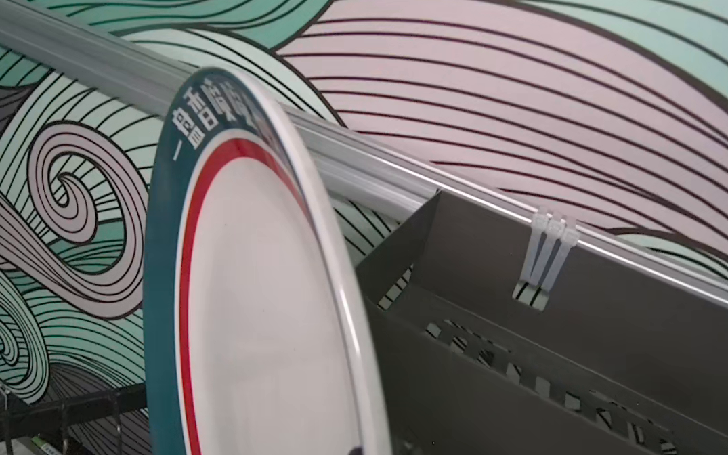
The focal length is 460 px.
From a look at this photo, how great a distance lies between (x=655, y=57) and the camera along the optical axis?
0.707 feet

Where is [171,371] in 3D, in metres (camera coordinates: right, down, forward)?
(-0.081, 0.057, 0.201)

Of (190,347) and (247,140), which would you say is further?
(190,347)

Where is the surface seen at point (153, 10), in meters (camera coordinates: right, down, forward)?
(-0.152, -0.148, 0.333)

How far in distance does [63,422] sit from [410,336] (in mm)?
222

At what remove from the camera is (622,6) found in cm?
21.5

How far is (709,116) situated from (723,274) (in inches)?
3.04

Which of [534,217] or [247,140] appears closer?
[247,140]

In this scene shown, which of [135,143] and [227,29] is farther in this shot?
[135,143]

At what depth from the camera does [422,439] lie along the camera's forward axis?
0.140 meters

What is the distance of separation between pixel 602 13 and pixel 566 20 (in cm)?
1.7

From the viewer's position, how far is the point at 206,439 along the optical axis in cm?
18.3

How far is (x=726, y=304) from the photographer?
0.199 meters

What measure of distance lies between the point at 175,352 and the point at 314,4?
0.204 m

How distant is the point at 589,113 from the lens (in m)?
0.235

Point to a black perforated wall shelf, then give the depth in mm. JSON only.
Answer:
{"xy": [630, 374], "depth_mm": 224}

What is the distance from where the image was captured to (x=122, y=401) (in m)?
0.270

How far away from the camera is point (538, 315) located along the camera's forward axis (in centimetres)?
23.5
